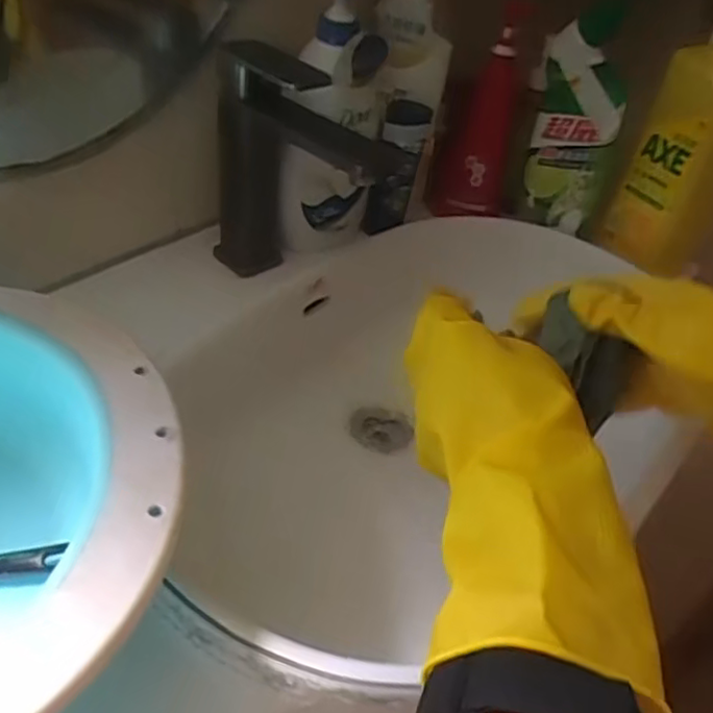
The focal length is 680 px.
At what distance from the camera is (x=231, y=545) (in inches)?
20.92

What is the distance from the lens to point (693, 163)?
2.144 ft

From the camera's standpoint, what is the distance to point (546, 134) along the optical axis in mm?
681

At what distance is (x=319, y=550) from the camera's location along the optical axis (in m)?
0.538

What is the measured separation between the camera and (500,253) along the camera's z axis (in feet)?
2.272

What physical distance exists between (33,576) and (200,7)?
0.470m

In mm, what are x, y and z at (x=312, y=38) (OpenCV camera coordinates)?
(-37, -264, 562)

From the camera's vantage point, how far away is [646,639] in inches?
8.98

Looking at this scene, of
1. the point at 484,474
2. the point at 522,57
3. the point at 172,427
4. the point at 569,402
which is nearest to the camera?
the point at 484,474

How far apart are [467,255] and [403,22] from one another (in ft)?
0.747

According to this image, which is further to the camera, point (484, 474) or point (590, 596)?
point (484, 474)

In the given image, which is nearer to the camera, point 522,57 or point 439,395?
point 439,395

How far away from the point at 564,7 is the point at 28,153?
2.004ft

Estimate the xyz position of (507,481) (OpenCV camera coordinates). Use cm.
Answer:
(5.8, 4.8, 26.2)

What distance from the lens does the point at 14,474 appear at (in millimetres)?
415

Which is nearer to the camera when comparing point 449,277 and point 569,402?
point 569,402

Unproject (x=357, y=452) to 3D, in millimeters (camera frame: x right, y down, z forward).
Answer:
(0, 83, 582)

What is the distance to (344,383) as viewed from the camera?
64.3 cm

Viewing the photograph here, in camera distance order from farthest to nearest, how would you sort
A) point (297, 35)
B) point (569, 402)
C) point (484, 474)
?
point (297, 35) → point (569, 402) → point (484, 474)

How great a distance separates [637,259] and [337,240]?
35.5cm

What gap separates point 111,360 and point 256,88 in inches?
9.37

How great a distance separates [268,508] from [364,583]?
0.096 metres

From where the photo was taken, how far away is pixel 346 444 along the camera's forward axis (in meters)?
0.588
